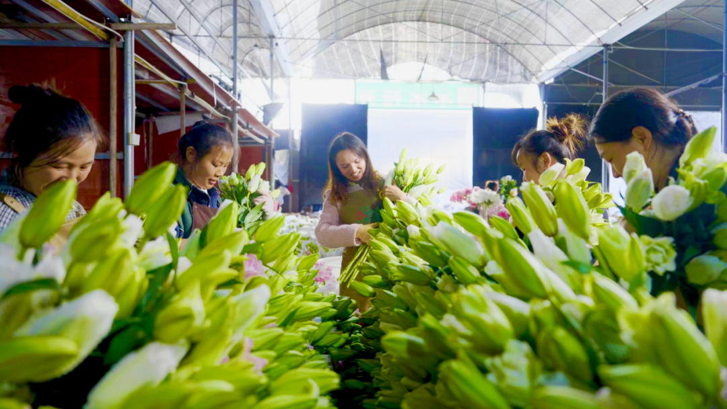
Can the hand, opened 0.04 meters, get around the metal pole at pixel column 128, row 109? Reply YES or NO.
NO
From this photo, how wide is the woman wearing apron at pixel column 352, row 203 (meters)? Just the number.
0.41
